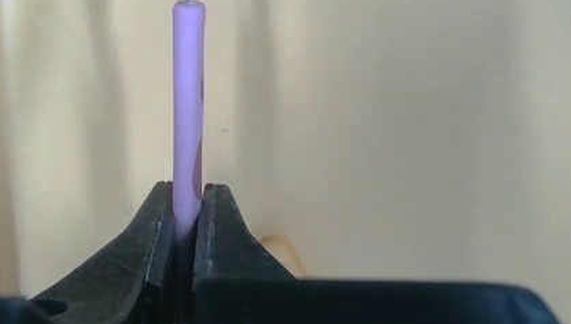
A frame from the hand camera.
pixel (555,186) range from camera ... 21.8 cm
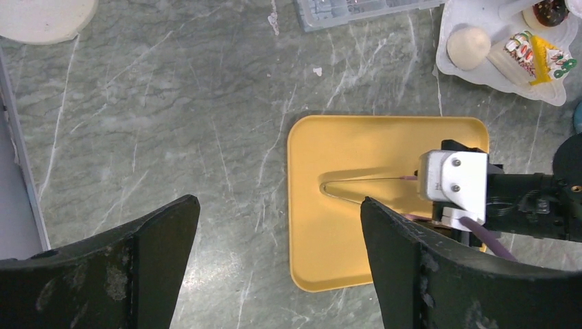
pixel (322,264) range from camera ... 38.6 cm
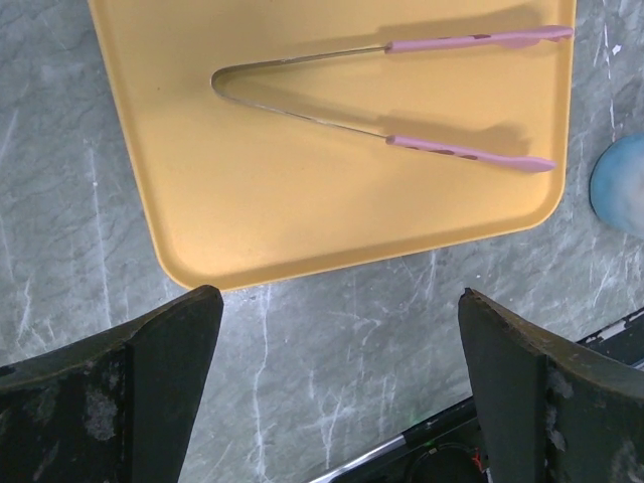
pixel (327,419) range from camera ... 36.7 cm
